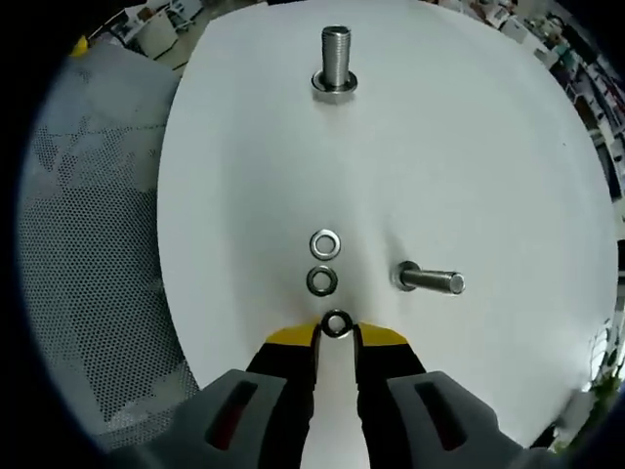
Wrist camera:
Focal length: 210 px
pixel [476, 351] camera distance - 12.0 centimeters
the white desk at pixel [489, 146] camera distance - 14.5 centimeters
the slim stud at pixel [430, 280] camera distance - 8.5 centimeters
pixel [319, 76] camera distance - 13.3 centimeters
pixel [240, 357] camera distance - 12.1 centimeters
pixel [270, 152] camera distance - 14.2 centimeters
lens-to-pixel [280, 160] distance - 14.1 centimeters
farther target (pixel [347, 119], pixel [411, 278]) - pixel [347, 119]
